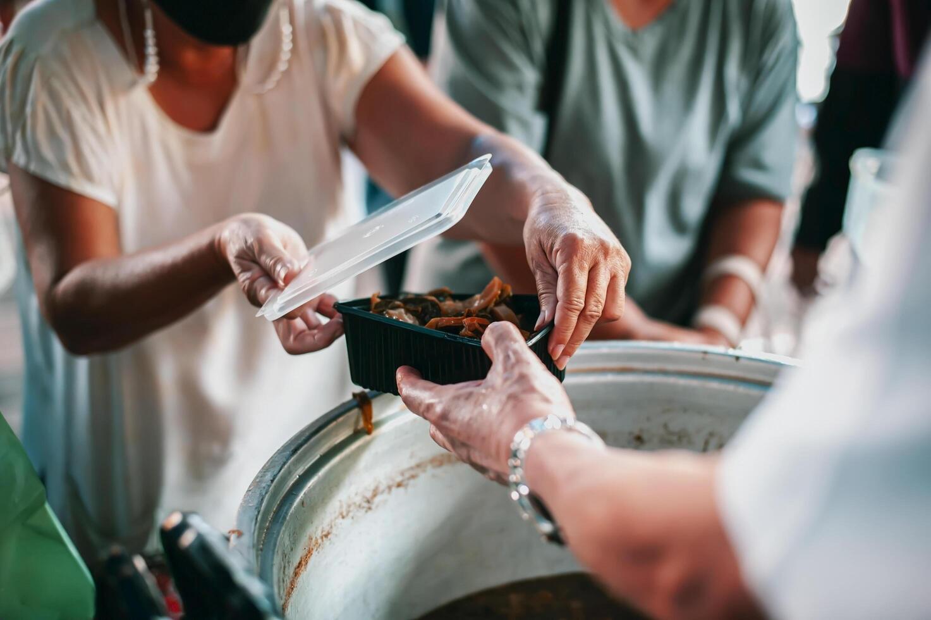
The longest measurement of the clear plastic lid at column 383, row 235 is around 199 mm.
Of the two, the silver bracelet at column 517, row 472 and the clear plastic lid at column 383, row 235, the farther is the clear plastic lid.
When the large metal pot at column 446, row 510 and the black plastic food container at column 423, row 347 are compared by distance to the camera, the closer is the black plastic food container.
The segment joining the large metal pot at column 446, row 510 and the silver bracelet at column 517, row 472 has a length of 303 mm.
